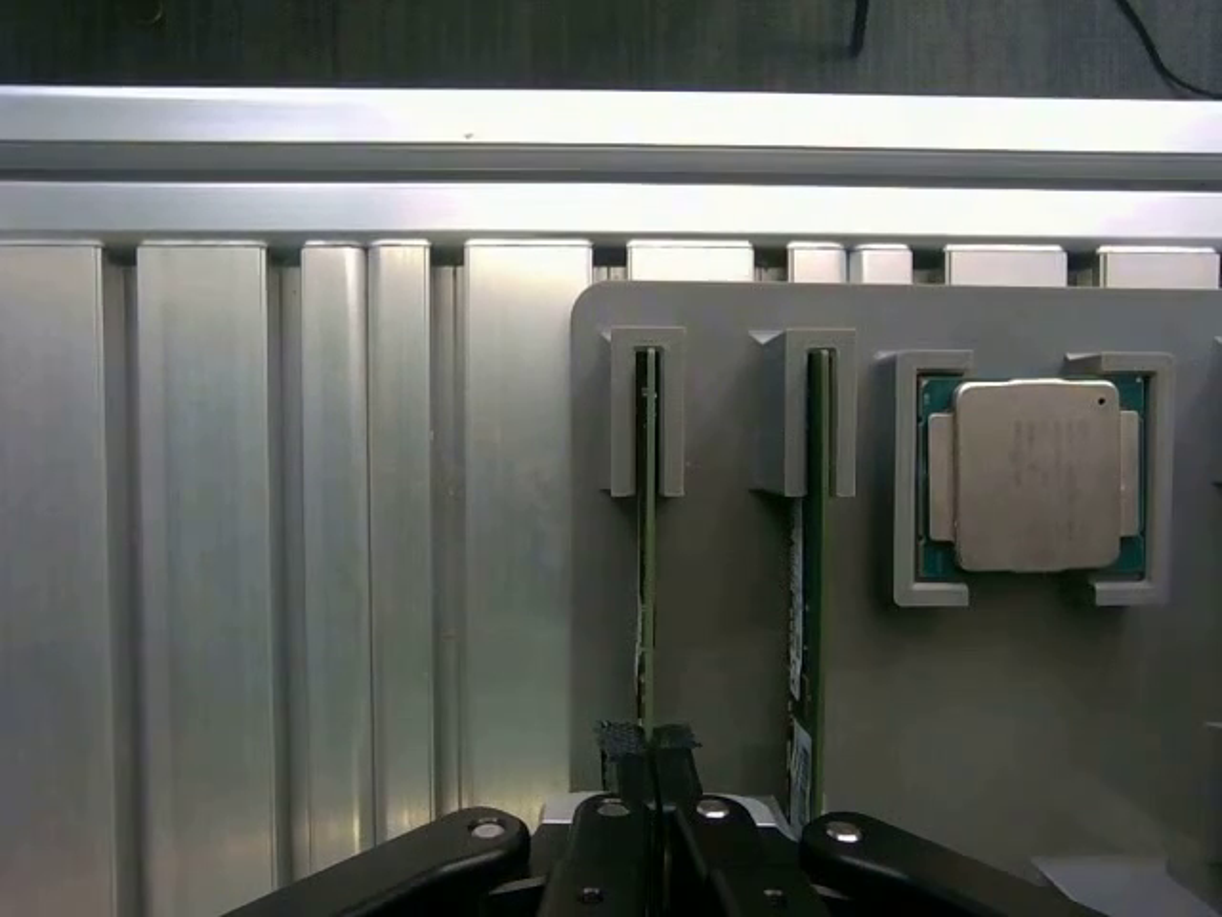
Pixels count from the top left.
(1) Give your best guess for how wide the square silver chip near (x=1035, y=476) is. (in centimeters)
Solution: 3.9 centimeters.
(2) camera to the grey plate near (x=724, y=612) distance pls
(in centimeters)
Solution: 17.8 centimeters.
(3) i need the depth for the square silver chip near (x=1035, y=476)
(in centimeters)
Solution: 16.7 centimeters.
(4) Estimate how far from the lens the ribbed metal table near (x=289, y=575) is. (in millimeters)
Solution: 186 millimeters.
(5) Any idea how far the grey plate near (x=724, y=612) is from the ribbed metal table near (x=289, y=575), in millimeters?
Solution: 107 millimeters.
